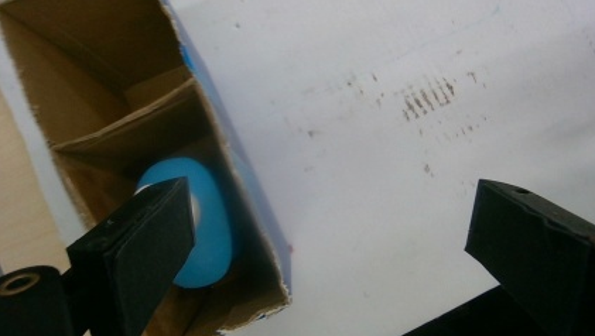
From the lens, the box at pixel (105, 105) is about 11.5 in away.
When point (557, 254) and the bottle at pixel (211, 225) are compared by camera distance, the farther is the bottle at pixel (211, 225).
From the lens, point (351, 271) is about 13.7 in away.
